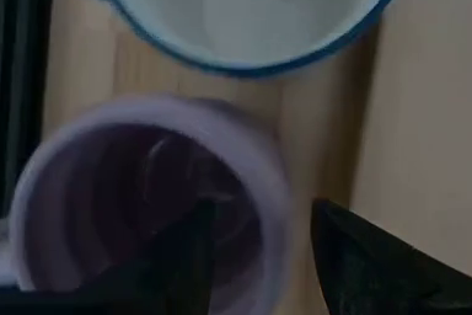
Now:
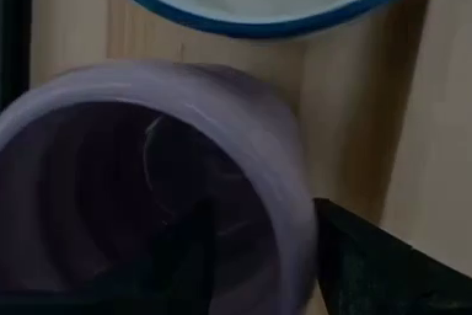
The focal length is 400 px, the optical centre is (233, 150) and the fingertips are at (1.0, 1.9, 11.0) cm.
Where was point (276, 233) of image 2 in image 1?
[262, 236]
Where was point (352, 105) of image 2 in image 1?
[323, 129]
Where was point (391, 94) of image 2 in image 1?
[354, 119]
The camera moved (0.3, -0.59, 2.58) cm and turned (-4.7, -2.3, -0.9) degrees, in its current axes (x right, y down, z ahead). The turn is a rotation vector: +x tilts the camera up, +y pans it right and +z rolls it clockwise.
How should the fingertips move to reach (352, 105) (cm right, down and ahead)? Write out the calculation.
Same point in image 1: (323, 129)
Lens distortion: small
Corrected for the turn = (323, 129) rotated by (4.7, 2.3, 0.9) degrees = (341, 97)
Disparity in x = 341 − 352 = -11 px
Pixels from centre = 341 − 233 = 108 px
Depth = (focal length × move right − pixels from centre × move ahead) ÷ disparity = (400 × 0.3 − 108 × 2.58) ÷ (-11) = (120 − 278.64) ÷ (-11) = -158.64 ÷ (-11) = 14.4 cm
Right of the camera = (x − centre x) × depth ÷ focal length = (352 − 233) × 14.4 ÷ 400 = 4.3 cm
Down from the camera = (y − centre y) × depth ÷ focal length = (105 − 150) × 14.4 ÷ 400 = -1.6 cm
Offset = (right, down, depth) − fingertips = (4.3, -1.6, 14.4) − (1.0, 1.9, 11.0) = (3.3, -3.5, 3.4) cm
Would closing now pinch that exact spot? no
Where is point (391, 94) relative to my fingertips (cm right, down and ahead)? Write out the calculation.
Same point in image 1: (354, 119)
Lens distortion: small
Corrected for the turn = (354, 119) rotated by (4.7, 2.3, 0.9) degrees = (374, 87)
Disparity in x = 374 − 391 = -17 px
Pixels from centre = 374 − 233 = 141 px
Depth = (focal length × move right − pixels from centre × move ahead) ÷ disparity = (400 × 0.3 − 141 × 2.58) ÷ (-17) = (120 − 363.78) ÷ (-17) = -243.78 ÷ (-17) = 14.3 cm
Right of the camera = (x − centre x) × depth ÷ focal length = (391 − 233) × 14.3 ÷ 400 = 5.6 cm
Down from the camera = (y − centre y) × depth ÷ focal length = (94 − 150) × 14.3 ÷ 400 = -2.0 cm
Offset = (right, down, depth) − fingertips = (5.6, -2.0, 14.3) − (1.0, 1.9, 11.0) = (4.6, -3.9, 3.3) cm
Would closing now pinch that exact spot? no
